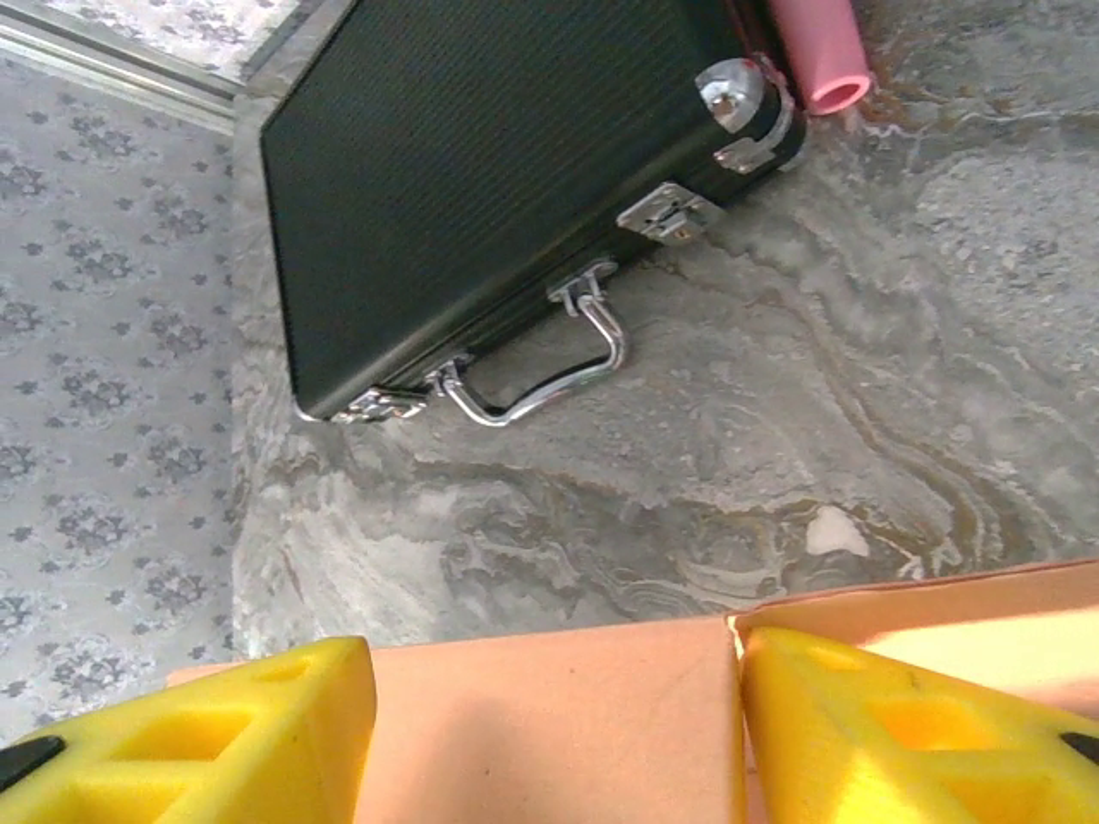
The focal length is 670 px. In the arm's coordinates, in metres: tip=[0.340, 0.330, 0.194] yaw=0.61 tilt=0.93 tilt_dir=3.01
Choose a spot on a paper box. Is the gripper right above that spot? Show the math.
Paper box: at (608, 725)
Going straight down, the gripper lands at: (569, 663)
Offset right in the picture ≈ 0.008 m
Offset up in the picture ≈ -0.007 m
Picture right, in the arm's axes = (cos(yaw), sin(yaw)) = (cos(0.61), sin(0.61)) = (0.820, 0.573)
Picture up, in the arm's axes = (-sin(yaw), cos(yaw)) = (-0.573, 0.820)
Move = offset right × picture right + offset up × picture up = 0.008 × (0.820, 0.573) + (-0.007) × (-0.573, 0.820) = (0.011, -0.001) m
Target = tip + move = (0.340, 0.330) + (0.011, -0.001) = (0.351, 0.329) m
Length of the move = √(0.011² + (-0.001)²) = 0.011 m
Lined up (within 0.02 m)? 0.011 < 0.02, so yes
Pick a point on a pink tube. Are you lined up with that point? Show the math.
Pink tube: at (818, 30)
Going straight down, the gripper lands at: (569, 663)
Offset right in the picture ≈ -0.013 m (measured in the arm's xy plane; from this camera angle, the point appears right of the landing spot)
Offset up in the picture ≈ 0.180 m
Picture right, in the arm's axes = (cos(yaw), sin(yaw)) = (cos(0.61), sin(0.61)) = (0.820, 0.573)
Picture up, in the arm's axes = (-sin(yaw), cos(yaw)) = (-0.573, 0.820)
Move = offset right × picture right + offset up × picture up = -0.013 × (0.820, 0.573) + 0.180 × (-0.573, 0.820) = (-0.114, 0.140) m
Target = tip + move = (0.340, 0.330) + (-0.114, 0.140) = (0.226, 0.470) m
Length of the move = √((-0.114)² + 0.140²) = 0.181 m
Lined up (within 0.02 m)? 0.181 ≥ 0.02, so no
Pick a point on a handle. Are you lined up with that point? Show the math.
Handle: at (581, 296)
Going straight down, the gripper lands at: (569, 663)
Offset right in the picture ≈ -0.116 m
Offset up in the picture ≈ 0.108 m
Picture right, in the arm's axes = (cos(yaw), sin(yaw)) = (cos(0.61), sin(0.61)) = (0.820, 0.573)
Picture up, in the arm's axes = (-sin(yaw), cos(yaw)) = (-0.573, 0.820)
Move = offset right × picture right + offset up × picture up = -0.116 × (0.820, 0.573) + 0.108 × (-0.573, 0.820) = (-0.157, 0.022) m
Target = tip + move = (0.340, 0.330) + (-0.157, 0.022) = (0.183, 0.352) m
Length of the move = √((-0.157)² + 0.022²) = 0.159 m
Lined up (within 0.02 m)? 0.159 ≥ 0.02, so no
